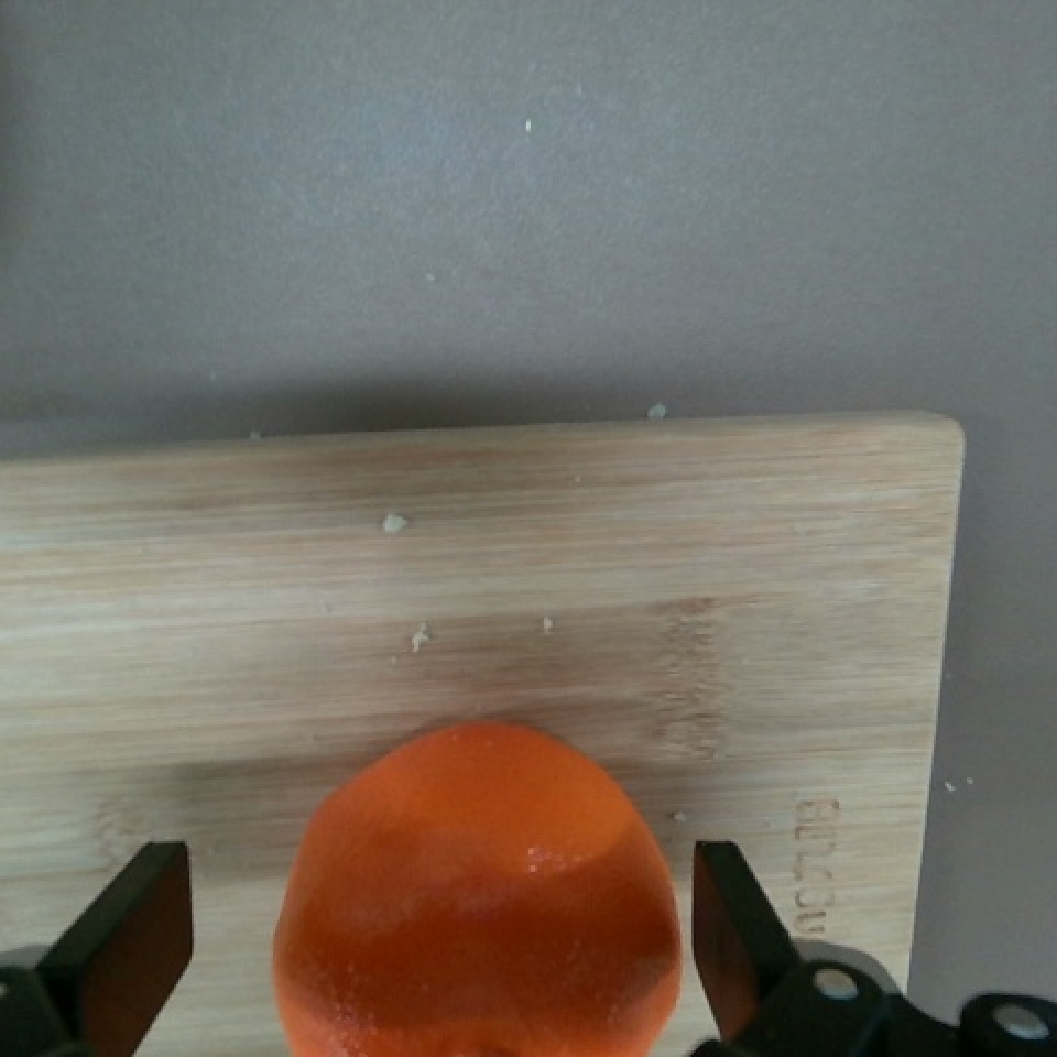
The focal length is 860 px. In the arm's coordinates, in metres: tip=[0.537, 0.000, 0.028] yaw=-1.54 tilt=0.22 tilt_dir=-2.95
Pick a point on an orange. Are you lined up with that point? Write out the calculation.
Orange: at (481, 890)
Where the gripper would land: (444, 860)
Error right in the image ≈ 0.007 m
Error up in the image ≈ 0.016 m, ignoring height (the point only appears below the landing spot because of the viewpoint)
Image right, in the arm's axes = (cos(yaw), sin(yaw)) = (cos(-1.54), sin(-1.54)) = (0.031, -1.000)
Image up, in the arm's axes = (-sin(yaw), cos(yaw)) = (1.000, 0.031)
Move = error right × image right + error up × image up = 0.007 × (0.031, -1.000) + 0.016 × (1.000, 0.031) = (0.016, -0.007) m
Goal = tip + move = (0.537, 0.000) + (0.016, -0.007) = (0.553, -0.007) m
Length of the move = √(0.016² + (-0.007)²) = 0.017 m
Lined up (within 0.02 m)? 0.017 < 0.02, so yes
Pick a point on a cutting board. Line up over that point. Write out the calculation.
Cutting board: at (445, 595)
Where the gripper would land: (444, 860)
Error right in the image ≈ 0.001 m
Error up in the image ≈ 0.046 m
Image right, in the arm's axes = (cos(yaw), sin(yaw)) = (cos(-1.54), sin(-1.54)) = (0.031, -1.000)
Image up, in the arm's axes = (-sin(yaw), cos(yaw)) = (1.000, 0.031)
Move = error right × image right + error up × image up = 0.001 × (0.031, -1.000) + 0.046 × (1.000, 0.031) = (0.046, 0.000) m
Goal = tip + move = (0.537, 0.000) + (0.046, 0.000) = (0.583, 0.000) m
Length of the move = √(0.046² + 0.000²) = 0.046 m
Lined up before the move (within 0.02 m)? 0.046 ≥ 0.02, so no
